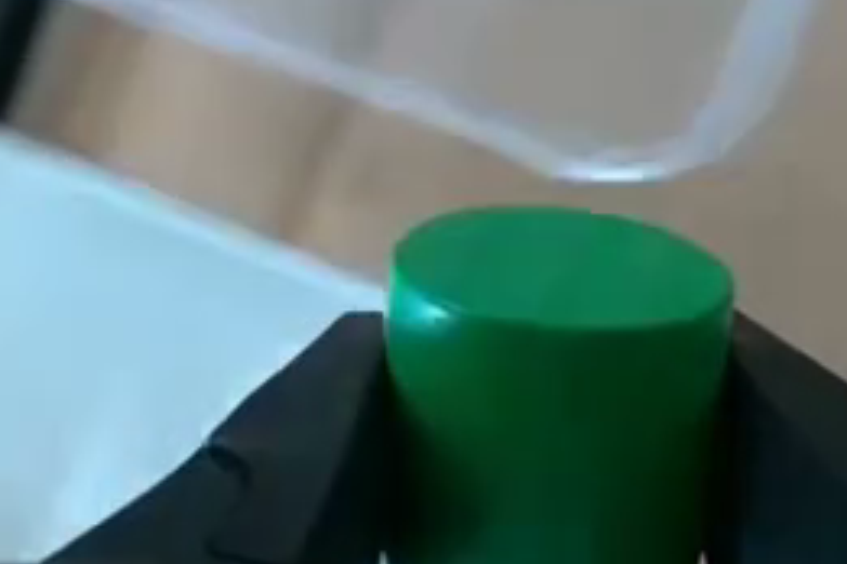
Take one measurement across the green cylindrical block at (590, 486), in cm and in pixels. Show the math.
Actual span: about 2.6 cm
Edges: (402, 480), (707, 490)
Apparent span = sqrt((707 - 402)^2 + (490 - 480)^2) = 305 px
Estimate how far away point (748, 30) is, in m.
0.252
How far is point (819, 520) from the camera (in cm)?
7.2
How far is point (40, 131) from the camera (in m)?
0.298
